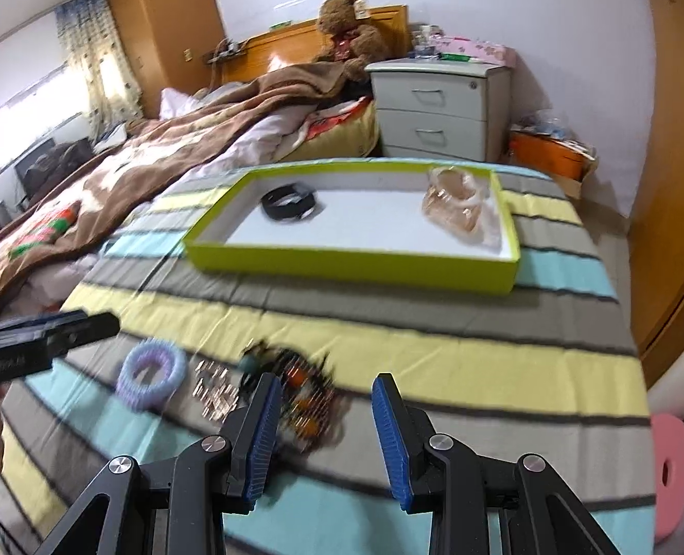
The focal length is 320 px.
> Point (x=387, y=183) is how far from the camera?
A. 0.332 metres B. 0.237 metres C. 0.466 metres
A
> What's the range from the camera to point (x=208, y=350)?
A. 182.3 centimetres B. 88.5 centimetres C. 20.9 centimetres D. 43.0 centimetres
C
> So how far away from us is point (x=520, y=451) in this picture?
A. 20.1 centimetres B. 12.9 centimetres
B
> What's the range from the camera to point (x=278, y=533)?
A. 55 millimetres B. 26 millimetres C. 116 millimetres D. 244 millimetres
C
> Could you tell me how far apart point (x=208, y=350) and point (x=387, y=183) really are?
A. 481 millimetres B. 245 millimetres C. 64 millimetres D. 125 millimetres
B
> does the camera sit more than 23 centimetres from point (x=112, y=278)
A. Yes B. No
A
